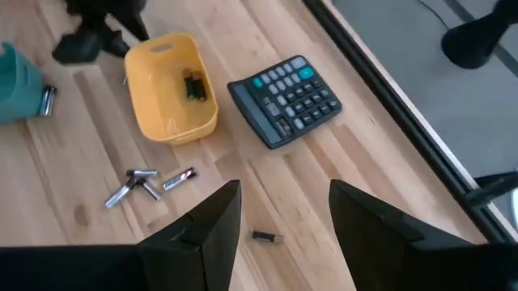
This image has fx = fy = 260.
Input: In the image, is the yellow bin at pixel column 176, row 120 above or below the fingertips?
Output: above
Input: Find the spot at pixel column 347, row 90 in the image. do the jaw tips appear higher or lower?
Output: lower
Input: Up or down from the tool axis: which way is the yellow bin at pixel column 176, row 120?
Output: down
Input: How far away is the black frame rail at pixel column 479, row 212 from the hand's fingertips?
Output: roughly 39.4 cm
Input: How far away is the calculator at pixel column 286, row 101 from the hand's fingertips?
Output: roughly 29.7 cm
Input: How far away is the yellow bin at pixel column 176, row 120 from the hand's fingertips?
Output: roughly 33.6 cm
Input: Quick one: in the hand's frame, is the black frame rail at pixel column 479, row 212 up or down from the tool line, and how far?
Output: 15.8 cm down
